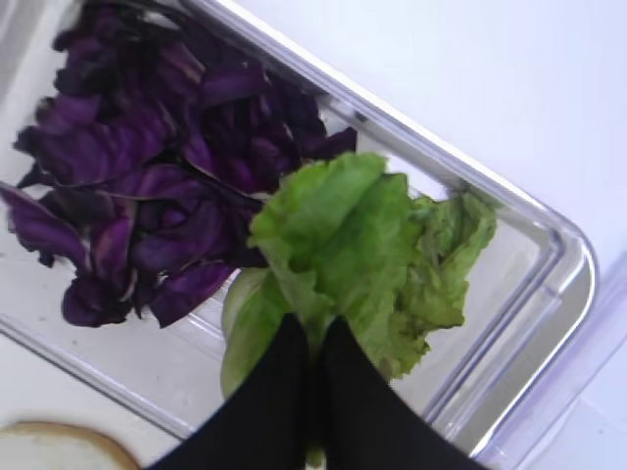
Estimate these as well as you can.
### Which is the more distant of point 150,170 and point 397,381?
point 397,381

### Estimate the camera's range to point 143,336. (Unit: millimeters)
222 millimeters

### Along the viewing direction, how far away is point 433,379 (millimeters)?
217 millimeters

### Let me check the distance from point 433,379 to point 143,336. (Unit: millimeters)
134 millimeters

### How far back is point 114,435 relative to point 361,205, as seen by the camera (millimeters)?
120 millimeters

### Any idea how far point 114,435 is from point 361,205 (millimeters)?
194 millimeters

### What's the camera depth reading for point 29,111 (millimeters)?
204 millimeters

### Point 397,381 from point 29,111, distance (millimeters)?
199 millimeters

